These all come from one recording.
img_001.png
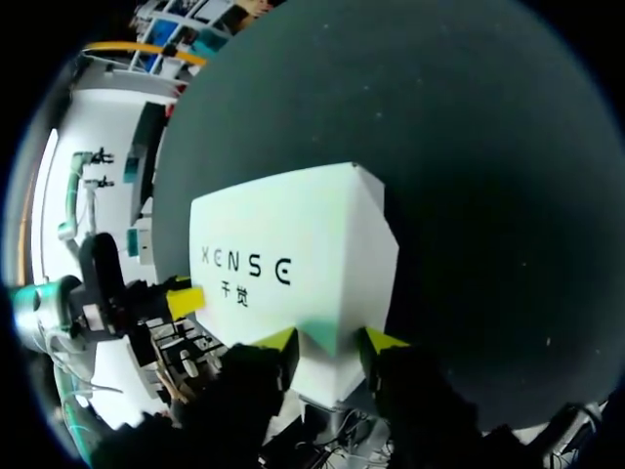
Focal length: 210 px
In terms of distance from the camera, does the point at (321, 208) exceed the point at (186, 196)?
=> Nope.
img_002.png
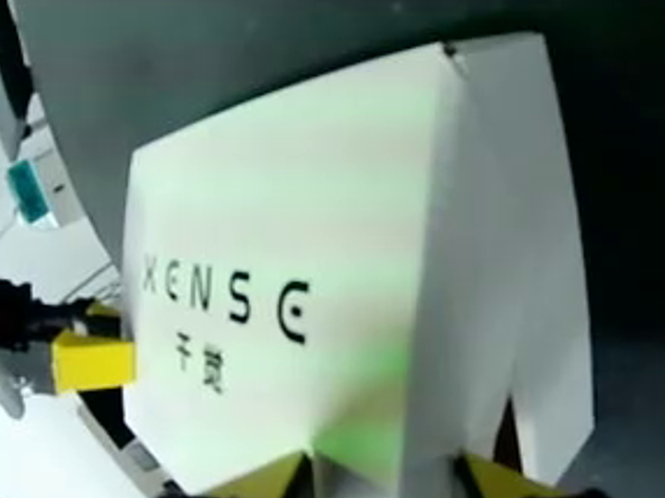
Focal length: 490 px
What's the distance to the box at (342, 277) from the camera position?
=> 10.0 centimeters.
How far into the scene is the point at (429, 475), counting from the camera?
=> 9.4 centimeters.
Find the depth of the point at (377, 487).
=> 9.3 centimeters.
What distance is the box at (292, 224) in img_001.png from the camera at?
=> 10.8 centimeters.
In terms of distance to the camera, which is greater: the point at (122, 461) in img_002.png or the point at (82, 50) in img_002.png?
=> The point at (122, 461) in img_002.png.
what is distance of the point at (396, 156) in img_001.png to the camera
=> 11.8 centimeters.
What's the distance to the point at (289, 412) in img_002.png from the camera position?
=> 11.5 centimeters.
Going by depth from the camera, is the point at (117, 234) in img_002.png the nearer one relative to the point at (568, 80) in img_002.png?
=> Nope.
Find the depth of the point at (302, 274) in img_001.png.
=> 10.6 centimeters.
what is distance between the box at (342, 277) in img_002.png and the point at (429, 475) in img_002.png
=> 4.6 centimeters.
